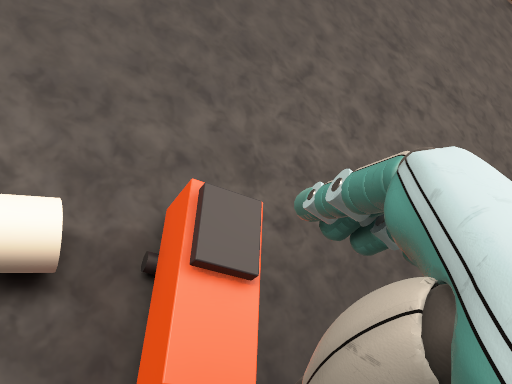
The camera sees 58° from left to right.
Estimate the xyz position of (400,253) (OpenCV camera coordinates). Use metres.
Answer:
(0.241, 0.103, 0.762)

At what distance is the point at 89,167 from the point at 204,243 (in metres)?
0.20

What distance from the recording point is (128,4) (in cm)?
68.8

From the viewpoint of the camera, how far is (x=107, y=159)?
56.9 cm

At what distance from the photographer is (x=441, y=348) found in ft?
0.29

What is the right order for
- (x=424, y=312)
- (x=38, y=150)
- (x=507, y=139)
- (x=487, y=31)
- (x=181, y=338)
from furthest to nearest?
(x=487, y=31) > (x=507, y=139) > (x=38, y=150) > (x=181, y=338) > (x=424, y=312)

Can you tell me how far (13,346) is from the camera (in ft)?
1.45

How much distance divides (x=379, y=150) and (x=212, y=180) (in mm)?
363

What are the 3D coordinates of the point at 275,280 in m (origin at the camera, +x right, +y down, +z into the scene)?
(0.026, 0.120, 0.620)

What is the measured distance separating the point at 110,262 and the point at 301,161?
346 mm

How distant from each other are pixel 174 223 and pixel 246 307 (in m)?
0.12

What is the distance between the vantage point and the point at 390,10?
1.08 metres

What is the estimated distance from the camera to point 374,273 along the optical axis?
0.71m

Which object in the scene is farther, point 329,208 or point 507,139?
point 507,139

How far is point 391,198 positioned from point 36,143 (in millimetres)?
504

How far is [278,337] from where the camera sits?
0.59m

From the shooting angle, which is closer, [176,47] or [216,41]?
[176,47]

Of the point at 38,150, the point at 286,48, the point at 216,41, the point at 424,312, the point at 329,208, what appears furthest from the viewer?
the point at 286,48

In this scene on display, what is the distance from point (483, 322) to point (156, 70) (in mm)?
645

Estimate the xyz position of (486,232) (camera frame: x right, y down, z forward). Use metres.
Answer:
(0.047, 0.008, 0.093)

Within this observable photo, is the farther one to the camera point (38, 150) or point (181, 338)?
point (38, 150)

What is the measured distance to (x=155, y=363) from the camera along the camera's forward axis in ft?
1.35

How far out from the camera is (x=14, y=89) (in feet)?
1.79
